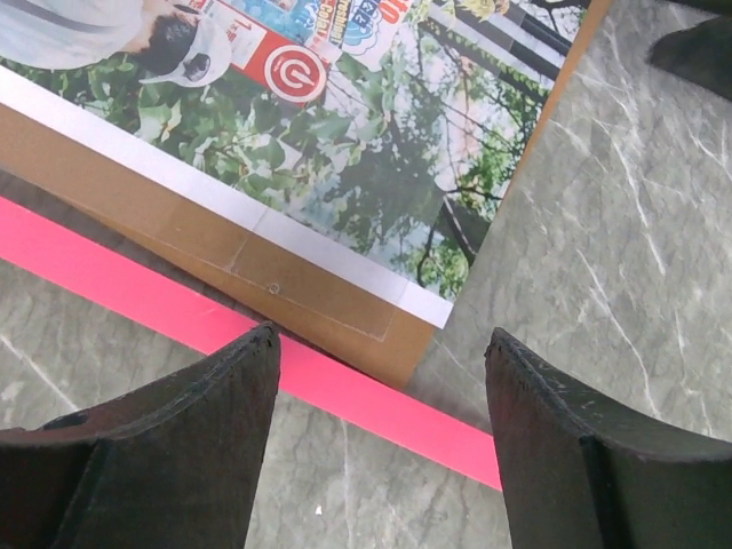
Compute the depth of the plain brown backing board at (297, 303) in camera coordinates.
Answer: 22.8 centimeters
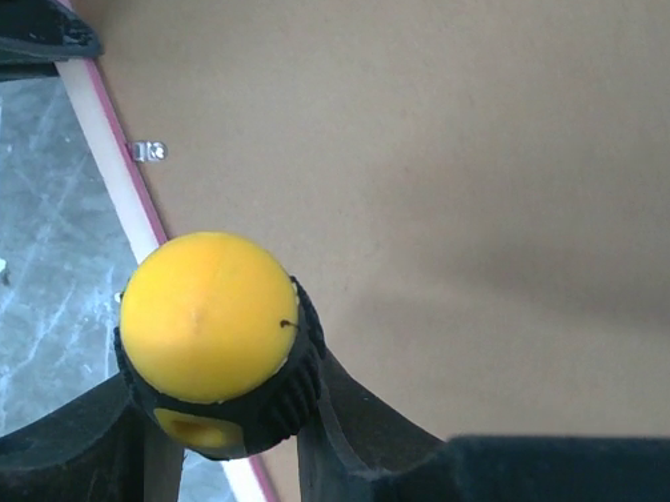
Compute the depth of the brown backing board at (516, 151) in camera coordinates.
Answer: 21.8 centimeters
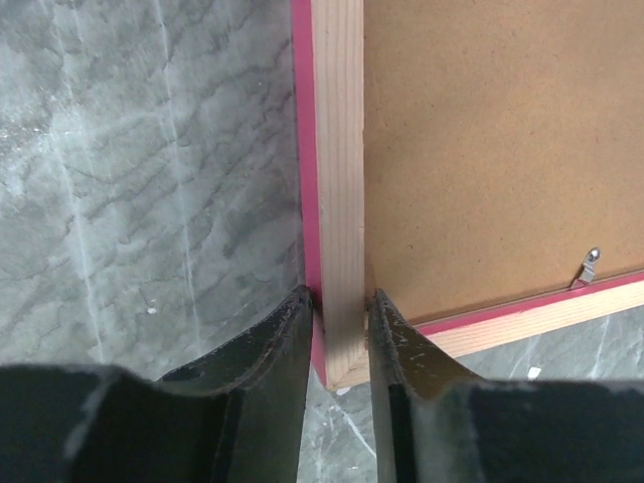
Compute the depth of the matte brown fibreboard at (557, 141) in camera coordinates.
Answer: 15.7 centimeters
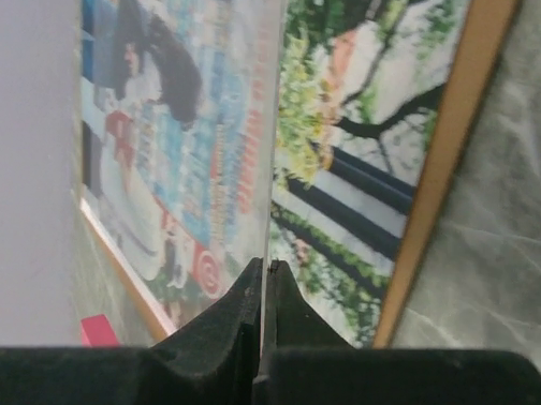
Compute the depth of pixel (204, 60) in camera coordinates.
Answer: 25.5 centimeters
